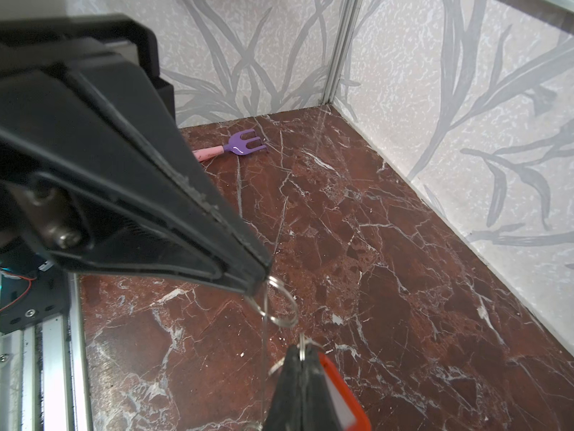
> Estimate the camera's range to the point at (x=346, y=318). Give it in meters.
Approximately 0.407 meters.
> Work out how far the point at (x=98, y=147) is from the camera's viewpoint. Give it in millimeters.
Approximately 66 millimeters.
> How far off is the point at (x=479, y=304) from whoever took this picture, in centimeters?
Approximately 45.5 centimeters.
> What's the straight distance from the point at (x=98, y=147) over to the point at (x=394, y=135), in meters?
Approximately 0.730 meters.
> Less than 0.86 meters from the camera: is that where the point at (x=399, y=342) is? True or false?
True.
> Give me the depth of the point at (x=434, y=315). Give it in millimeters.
Approximately 431 millimeters.
